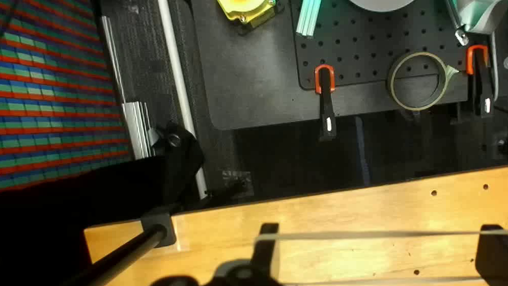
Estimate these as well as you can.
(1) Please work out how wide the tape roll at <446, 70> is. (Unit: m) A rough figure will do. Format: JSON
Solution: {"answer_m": 0.09}
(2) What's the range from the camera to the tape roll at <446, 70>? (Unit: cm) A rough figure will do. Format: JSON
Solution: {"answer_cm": 56}
